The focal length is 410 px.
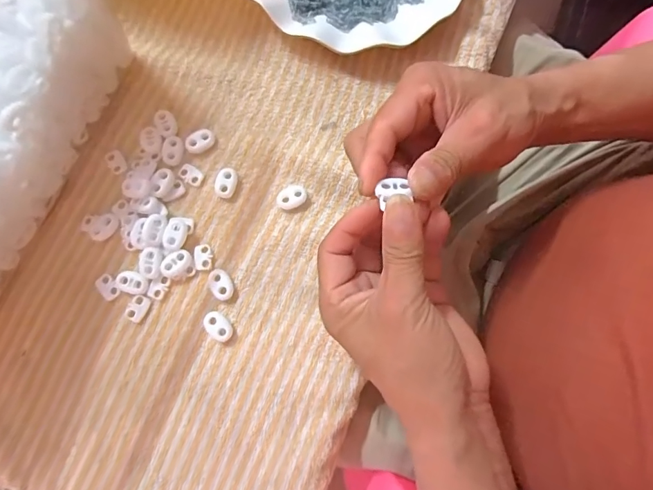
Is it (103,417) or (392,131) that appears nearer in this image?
(392,131)

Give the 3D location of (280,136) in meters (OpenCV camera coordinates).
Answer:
(-0.035, -0.083, 0.314)

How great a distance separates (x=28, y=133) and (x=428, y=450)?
285 millimetres

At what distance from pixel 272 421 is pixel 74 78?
25.5 centimetres

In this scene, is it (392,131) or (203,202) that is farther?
(203,202)

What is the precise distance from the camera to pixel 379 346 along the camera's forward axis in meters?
0.218

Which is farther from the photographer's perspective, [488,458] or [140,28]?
[140,28]

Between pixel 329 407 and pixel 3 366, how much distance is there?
0.737ft

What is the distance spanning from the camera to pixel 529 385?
282 millimetres

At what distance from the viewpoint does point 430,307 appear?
0.697ft

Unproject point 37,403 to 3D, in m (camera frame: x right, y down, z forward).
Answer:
(-0.194, 0.107, 0.275)

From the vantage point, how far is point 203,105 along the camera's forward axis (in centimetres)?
31.7

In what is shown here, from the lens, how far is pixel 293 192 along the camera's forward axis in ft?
0.987

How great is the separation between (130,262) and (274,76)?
0.179 metres

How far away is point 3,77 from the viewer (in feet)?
0.758

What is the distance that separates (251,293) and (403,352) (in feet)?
0.417

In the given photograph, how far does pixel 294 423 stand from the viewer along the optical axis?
275 mm

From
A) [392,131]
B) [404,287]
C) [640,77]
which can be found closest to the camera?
[404,287]

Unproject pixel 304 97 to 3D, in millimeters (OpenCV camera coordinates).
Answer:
(-17, -116, 321)

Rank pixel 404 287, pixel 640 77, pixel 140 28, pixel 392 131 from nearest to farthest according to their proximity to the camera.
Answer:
pixel 404 287, pixel 392 131, pixel 640 77, pixel 140 28

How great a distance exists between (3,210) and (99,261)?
6.5 centimetres

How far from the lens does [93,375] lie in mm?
280

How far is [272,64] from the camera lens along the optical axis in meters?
0.325
